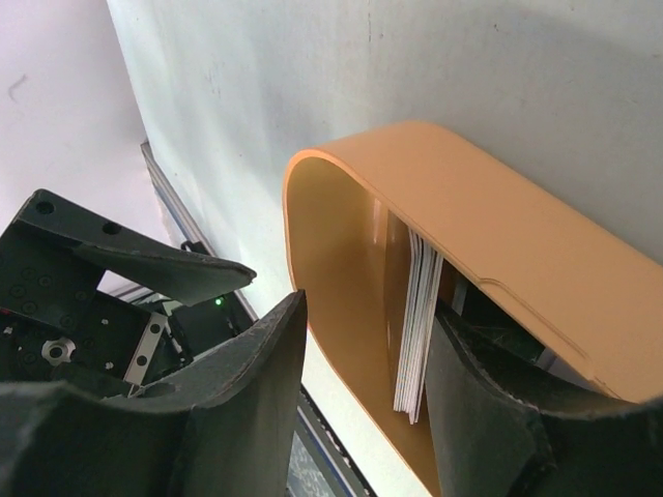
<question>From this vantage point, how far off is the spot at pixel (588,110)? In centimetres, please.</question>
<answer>About 9.5 centimetres</answer>
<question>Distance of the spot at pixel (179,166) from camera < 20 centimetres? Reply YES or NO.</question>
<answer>NO</answer>
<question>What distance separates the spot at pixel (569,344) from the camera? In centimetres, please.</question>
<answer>About 7.3 centimetres</answer>
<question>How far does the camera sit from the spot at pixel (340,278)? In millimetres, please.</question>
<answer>About 180 millimetres</answer>
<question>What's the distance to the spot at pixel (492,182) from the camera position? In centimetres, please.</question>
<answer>About 10.6 centimetres</answer>
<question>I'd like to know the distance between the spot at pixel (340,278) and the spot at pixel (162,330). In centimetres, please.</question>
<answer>About 15.3 centimetres</answer>
